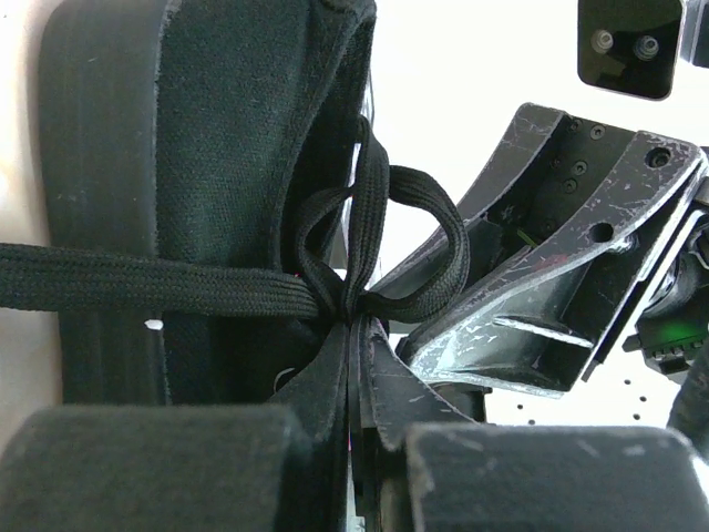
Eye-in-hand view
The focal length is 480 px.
Compute the depth of the spot at pixel (348, 175) in camera coordinates. [metres] Digits only.
0.155
Does the spot at pixel (289, 207) appear deeper in the image than the spot at pixel (708, 95)? (Y/N)
N
The spot at pixel (19, 274) and the spot at pixel (256, 369): how much farther off is the second one (metres)? Digits only.
0.050
